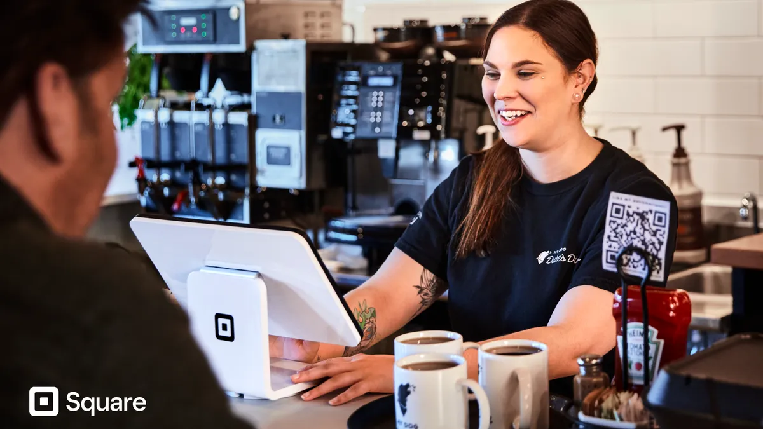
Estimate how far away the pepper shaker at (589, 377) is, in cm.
114.8
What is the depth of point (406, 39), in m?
3.275
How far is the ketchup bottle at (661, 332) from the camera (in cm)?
117.2
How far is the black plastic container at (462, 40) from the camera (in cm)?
314.1
